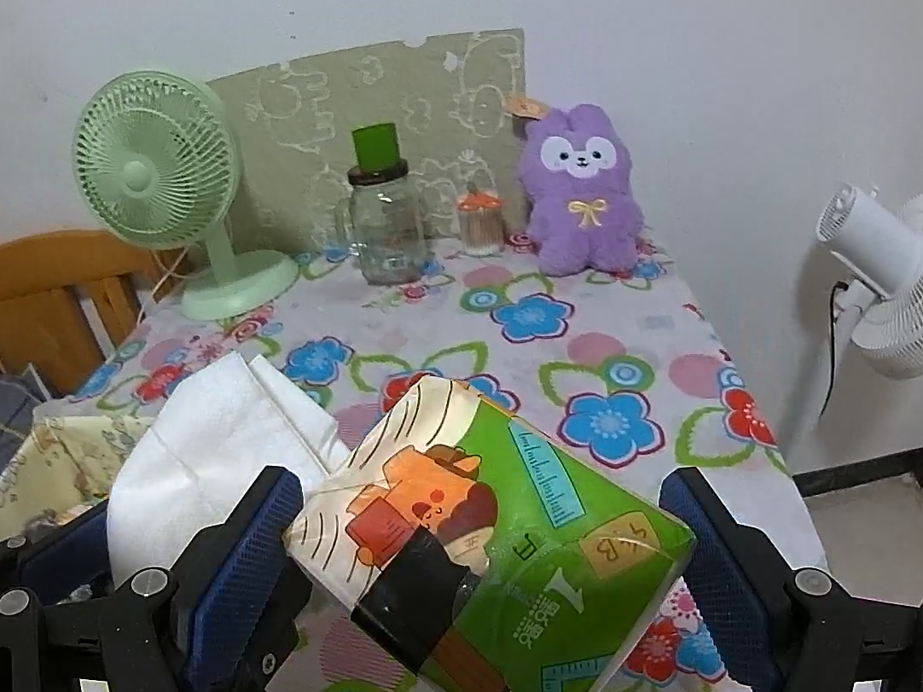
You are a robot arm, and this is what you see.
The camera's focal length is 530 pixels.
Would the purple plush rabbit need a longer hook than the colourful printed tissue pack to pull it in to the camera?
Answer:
yes
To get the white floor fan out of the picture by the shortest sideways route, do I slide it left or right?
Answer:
right
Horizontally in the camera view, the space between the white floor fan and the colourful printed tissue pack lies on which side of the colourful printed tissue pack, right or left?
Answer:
right
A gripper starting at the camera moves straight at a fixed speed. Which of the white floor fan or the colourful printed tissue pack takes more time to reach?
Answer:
the white floor fan
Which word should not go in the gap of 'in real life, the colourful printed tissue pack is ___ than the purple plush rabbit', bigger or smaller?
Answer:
bigger
